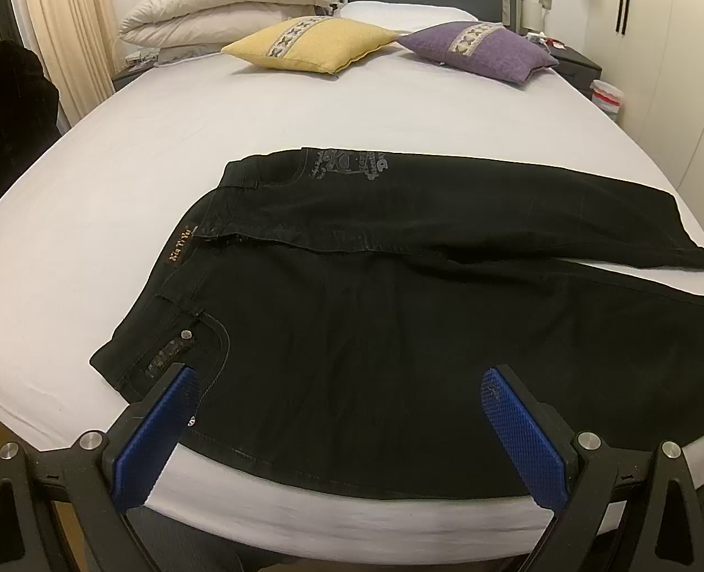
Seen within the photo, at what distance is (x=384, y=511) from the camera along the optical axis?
8.39 inches

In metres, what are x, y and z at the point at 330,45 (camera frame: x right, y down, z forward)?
(-0.054, -0.651, 0.773)

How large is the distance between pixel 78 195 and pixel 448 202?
725 millimetres

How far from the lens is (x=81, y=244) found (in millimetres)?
447

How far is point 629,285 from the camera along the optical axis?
31.1cm

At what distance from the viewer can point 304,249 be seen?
0.372 metres

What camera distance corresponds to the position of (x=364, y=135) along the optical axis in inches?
22.24

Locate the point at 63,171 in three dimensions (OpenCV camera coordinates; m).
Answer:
(-0.771, -0.301, 0.647)

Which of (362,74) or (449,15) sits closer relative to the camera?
(362,74)

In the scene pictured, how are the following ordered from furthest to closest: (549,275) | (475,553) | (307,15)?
1. (307,15)
2. (549,275)
3. (475,553)

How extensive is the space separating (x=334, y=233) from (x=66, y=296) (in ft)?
1.319

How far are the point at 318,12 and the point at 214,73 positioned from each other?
0.557 metres

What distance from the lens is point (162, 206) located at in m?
0.485

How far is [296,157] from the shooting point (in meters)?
0.488

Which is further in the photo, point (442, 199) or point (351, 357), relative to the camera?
point (442, 199)

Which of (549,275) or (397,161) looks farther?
(397,161)

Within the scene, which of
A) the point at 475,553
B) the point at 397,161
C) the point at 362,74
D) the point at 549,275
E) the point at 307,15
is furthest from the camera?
the point at 307,15

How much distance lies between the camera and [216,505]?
222 mm

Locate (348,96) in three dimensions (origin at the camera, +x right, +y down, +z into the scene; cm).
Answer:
(-0.6, -41.8, 68.3)

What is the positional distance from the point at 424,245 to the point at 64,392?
1.475 feet

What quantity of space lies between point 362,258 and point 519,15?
1934mm

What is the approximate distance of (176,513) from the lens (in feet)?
0.724

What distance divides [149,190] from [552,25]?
2.249 m
